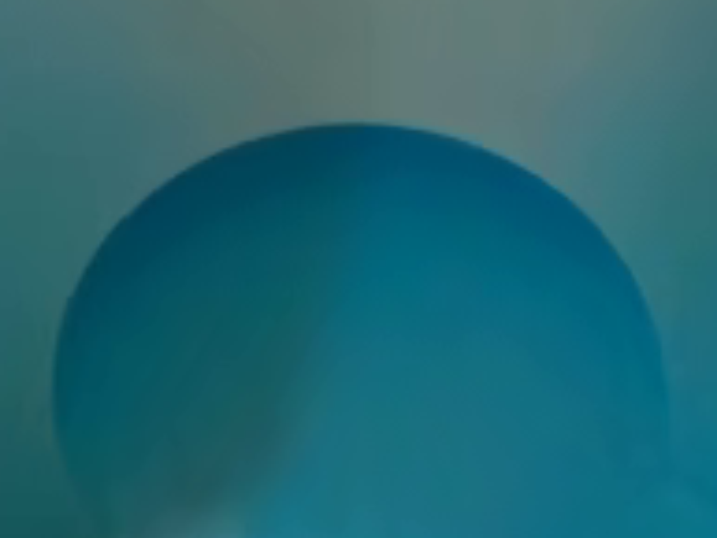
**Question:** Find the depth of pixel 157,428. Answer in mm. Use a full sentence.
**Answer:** In camera coordinates, pixel 157,428 has a depth of 81 mm.

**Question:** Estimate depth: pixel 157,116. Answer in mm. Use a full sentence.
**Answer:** The camera sees pixel 157,116 at a depth of 73 mm.

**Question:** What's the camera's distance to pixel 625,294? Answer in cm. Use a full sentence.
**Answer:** The camera sees pixel 625,294 at a depth of 8 cm.

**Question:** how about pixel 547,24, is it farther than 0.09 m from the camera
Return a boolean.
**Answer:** False

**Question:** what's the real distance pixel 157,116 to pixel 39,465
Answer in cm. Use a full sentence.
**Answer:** The actual distance between pixel 157,116 and pixel 39,465 is close to 3 cm.

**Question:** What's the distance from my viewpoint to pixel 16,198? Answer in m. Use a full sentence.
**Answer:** Looking through the camera, pixel 16,198 is about 0.08 m away.

